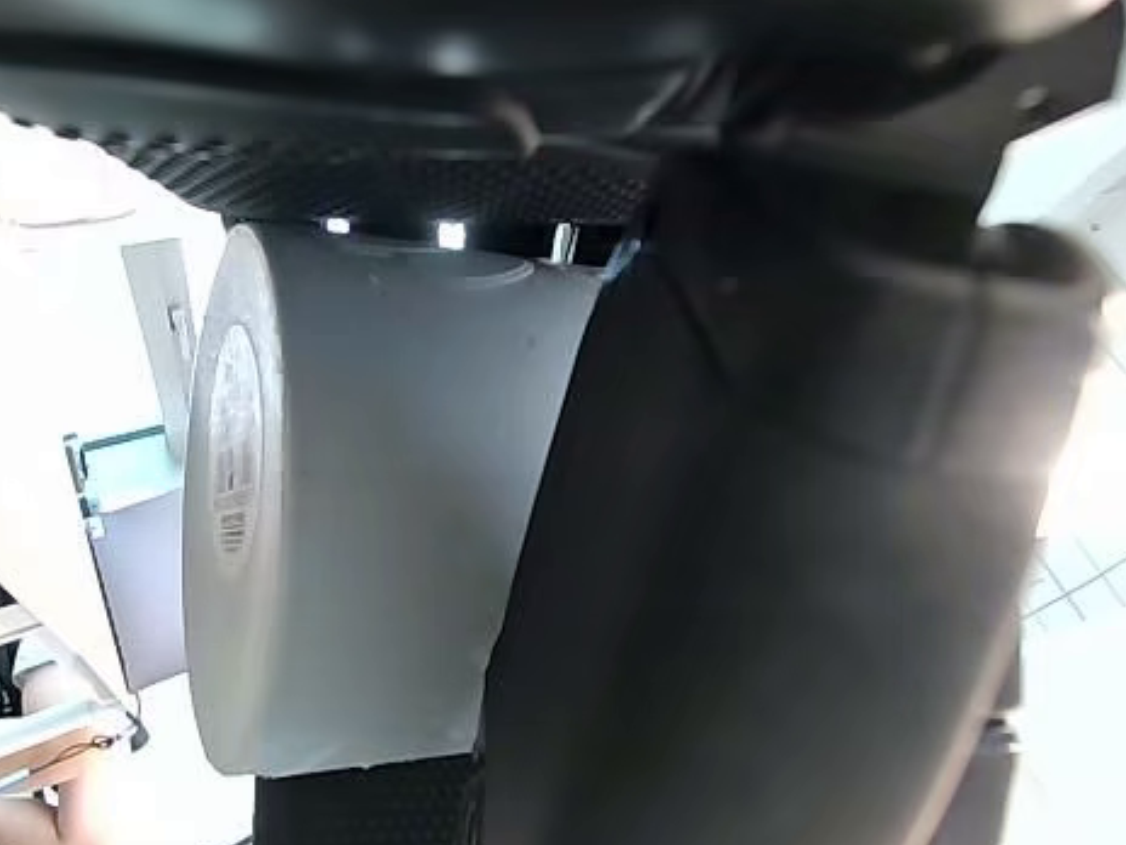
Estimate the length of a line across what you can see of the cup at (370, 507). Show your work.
Real size ≈ 5.5 cm
Endpoints: (334, 769), (407, 247)
Apparent size = √((407 - 334)² + (769 - 247)²) = 527 px
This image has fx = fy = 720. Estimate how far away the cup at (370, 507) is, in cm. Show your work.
Distance from the camera = focal length · real size / apparent size = 720 · 5.5 / 527 = 7.5 cm
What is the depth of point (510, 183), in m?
0.065
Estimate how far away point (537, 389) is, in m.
0.077
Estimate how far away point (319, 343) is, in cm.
7.1
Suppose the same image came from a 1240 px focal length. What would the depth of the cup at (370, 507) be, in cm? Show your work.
Distance from the camera = focal length · real size / apparent size = 1240 · 5.5 / 527 = 12.9 cm
